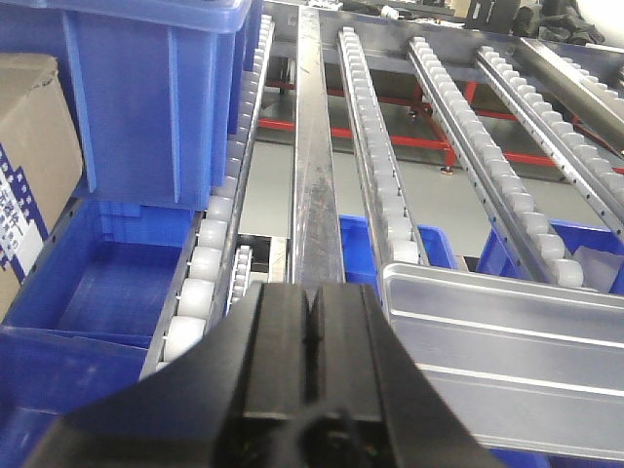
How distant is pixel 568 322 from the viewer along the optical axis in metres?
0.362

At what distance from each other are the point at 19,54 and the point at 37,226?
11.6cm

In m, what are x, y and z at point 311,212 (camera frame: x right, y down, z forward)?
(0.009, 0.000, 0.406)

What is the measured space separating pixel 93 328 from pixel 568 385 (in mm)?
867

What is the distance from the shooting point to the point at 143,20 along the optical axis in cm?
30.2

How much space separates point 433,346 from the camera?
316 millimetres

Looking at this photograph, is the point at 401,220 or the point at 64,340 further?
the point at 64,340

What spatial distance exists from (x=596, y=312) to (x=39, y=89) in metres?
0.429

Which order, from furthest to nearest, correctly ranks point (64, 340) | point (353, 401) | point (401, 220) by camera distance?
point (64, 340) → point (401, 220) → point (353, 401)

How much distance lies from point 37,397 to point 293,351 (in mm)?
848

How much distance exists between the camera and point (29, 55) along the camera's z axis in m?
0.322

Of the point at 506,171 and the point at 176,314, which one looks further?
the point at 506,171

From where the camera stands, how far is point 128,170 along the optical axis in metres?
0.384

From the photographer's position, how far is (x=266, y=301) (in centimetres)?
10.7

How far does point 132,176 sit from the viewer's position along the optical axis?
1.274ft

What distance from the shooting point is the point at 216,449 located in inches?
2.30

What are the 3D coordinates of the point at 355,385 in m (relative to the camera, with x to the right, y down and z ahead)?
(0.009, 0.028, 0.079)
